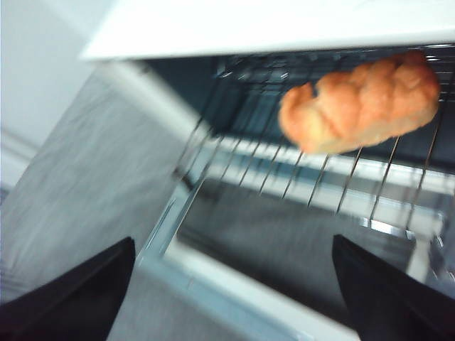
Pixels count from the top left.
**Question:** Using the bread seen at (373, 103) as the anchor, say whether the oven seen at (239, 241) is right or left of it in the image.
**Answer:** left

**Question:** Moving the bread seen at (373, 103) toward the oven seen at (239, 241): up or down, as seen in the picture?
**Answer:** down

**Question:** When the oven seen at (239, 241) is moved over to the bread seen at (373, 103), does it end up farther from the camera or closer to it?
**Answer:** closer

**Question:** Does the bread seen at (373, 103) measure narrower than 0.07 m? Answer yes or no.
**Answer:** yes

